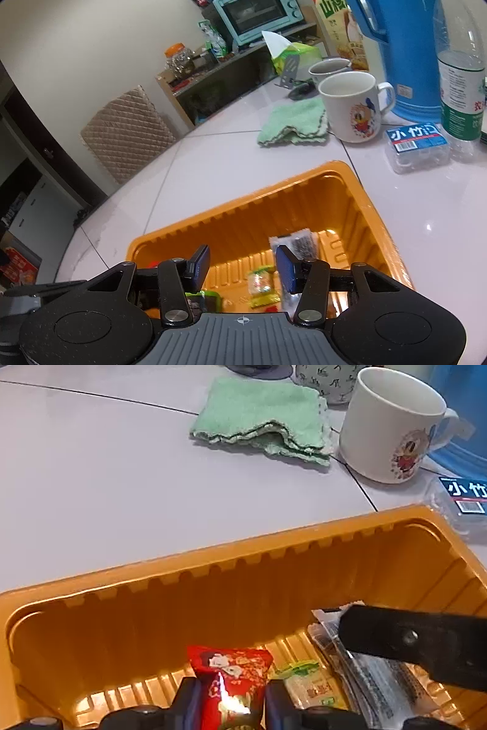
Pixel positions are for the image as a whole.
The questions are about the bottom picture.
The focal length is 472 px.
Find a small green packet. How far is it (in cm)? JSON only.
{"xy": [307, 680], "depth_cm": 25.7}
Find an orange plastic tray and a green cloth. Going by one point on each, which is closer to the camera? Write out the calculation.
Orange plastic tray: pixel (185, 580), depth ≈ 22.8 cm
Green cloth: pixel (261, 421), depth ≈ 40.1 cm
Comparison: 22.8 < 40.1
Closer: orange plastic tray
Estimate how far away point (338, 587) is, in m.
0.285
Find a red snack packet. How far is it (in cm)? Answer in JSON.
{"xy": [232, 699], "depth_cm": 14.3}
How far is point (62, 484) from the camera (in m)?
0.353
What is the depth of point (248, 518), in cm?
35.7
